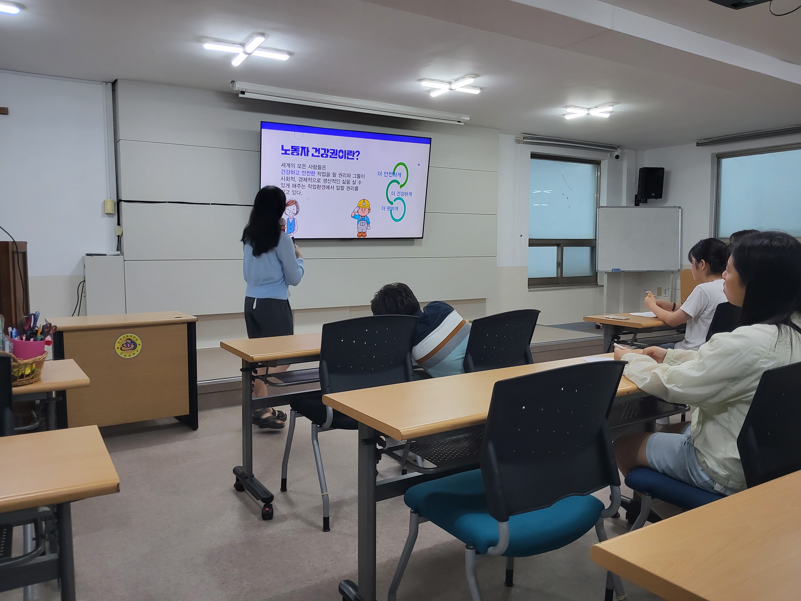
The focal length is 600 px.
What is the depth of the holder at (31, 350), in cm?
219.6
